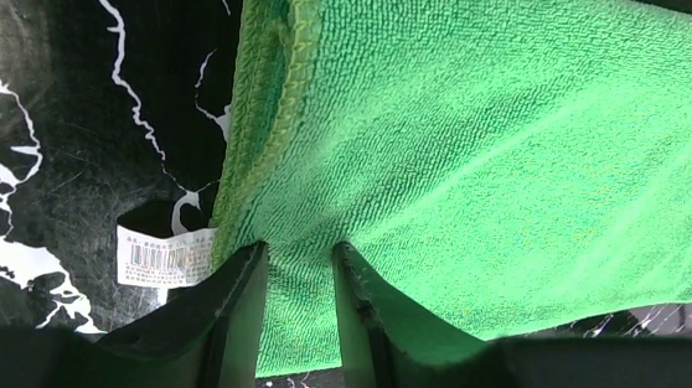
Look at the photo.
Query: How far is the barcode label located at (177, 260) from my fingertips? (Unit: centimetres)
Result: 3.6 cm
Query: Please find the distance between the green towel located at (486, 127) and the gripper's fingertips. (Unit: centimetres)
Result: 6.7 cm
